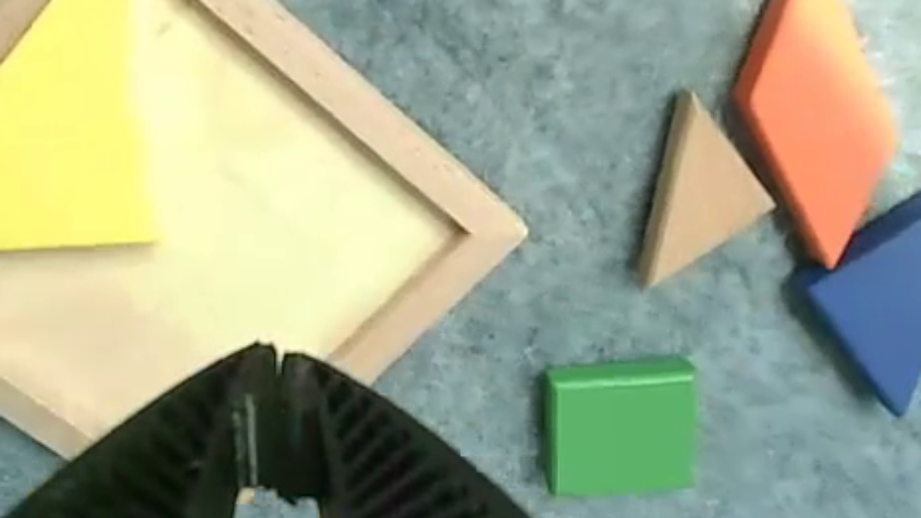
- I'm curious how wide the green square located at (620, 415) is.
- Approximately 3.6 centimeters
